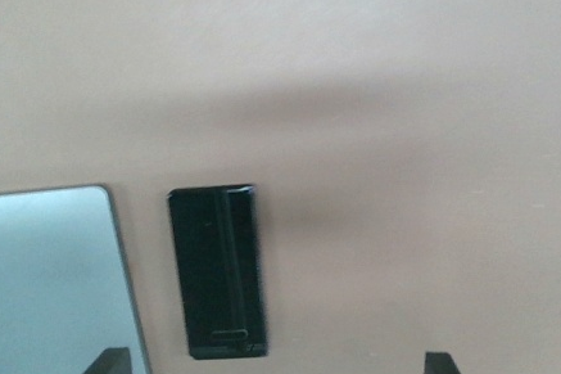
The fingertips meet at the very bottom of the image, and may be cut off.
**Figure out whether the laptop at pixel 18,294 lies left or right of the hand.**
left

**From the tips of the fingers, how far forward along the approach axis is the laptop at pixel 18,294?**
around 0.259 m

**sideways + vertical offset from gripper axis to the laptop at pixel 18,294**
left by 0.245 m, down by 0.068 m

